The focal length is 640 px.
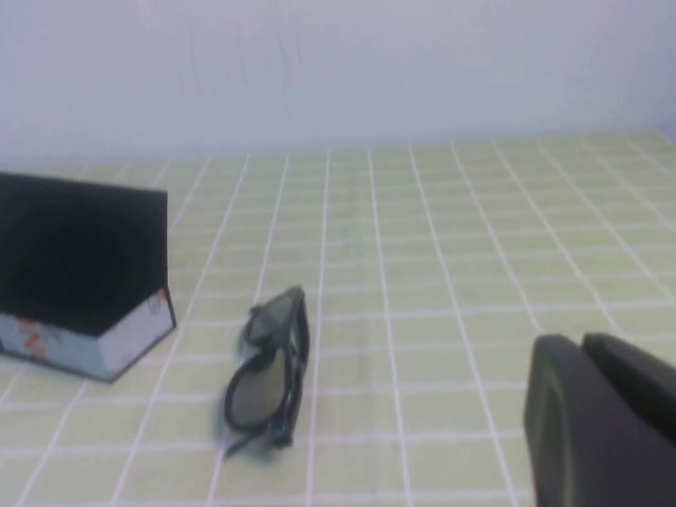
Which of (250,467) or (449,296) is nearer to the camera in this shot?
(250,467)

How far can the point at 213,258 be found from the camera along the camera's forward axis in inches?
21.23

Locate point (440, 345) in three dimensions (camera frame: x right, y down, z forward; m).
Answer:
(0.067, 0.050, 0.411)

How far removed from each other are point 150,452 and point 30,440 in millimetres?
75

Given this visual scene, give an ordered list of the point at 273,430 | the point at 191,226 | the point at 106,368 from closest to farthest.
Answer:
the point at 273,430
the point at 106,368
the point at 191,226

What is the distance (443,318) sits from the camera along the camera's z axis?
435mm

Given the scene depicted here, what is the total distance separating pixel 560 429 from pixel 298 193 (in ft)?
1.890

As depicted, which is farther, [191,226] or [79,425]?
[191,226]

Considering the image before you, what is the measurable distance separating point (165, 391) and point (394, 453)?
0.149 meters

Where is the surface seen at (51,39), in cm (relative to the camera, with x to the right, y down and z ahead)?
(-31.3, -25.0, 71.0)

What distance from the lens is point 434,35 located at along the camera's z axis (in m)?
0.700

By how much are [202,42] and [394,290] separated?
40.5cm

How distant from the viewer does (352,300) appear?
46.3 centimetres

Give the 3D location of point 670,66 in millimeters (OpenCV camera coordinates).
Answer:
(367, -221, 710)

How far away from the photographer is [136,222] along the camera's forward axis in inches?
16.67

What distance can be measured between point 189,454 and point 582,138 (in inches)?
23.18

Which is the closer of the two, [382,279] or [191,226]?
[382,279]

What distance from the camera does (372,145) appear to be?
0.767 meters

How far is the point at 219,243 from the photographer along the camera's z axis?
1.849 feet

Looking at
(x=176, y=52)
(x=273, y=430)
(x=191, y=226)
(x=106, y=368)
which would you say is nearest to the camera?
(x=273, y=430)

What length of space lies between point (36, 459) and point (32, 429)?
28mm

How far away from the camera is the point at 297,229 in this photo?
57.9 cm

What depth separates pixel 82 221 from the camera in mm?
438
